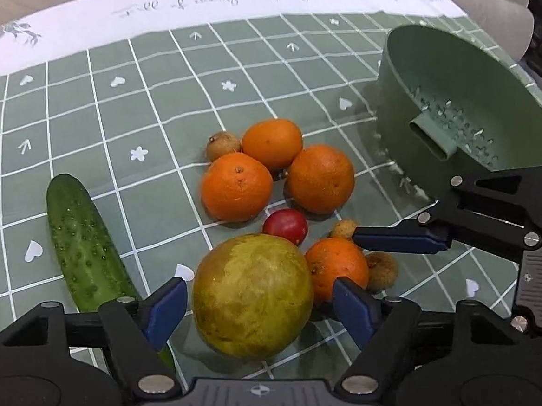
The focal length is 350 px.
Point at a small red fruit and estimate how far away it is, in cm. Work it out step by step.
Position in the image: (286, 226)
Edges: (267, 217), (308, 231)
Size in the image = √((308 − 267)² + (231 − 217)²) = 43 px
Actual size ≈ 2.8 cm
Depth = focal length × actual size / size in the image = 350 × 2.8 / 43 = 22.8 cm
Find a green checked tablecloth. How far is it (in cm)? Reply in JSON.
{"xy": [26, 179], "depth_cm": 22.5}
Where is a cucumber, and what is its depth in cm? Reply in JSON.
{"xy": [86, 244], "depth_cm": 17.4}
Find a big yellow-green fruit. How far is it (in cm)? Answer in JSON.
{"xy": [253, 295], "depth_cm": 15.1}
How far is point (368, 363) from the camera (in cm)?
6.8
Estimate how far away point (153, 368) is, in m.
0.066
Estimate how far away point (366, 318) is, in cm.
10.3
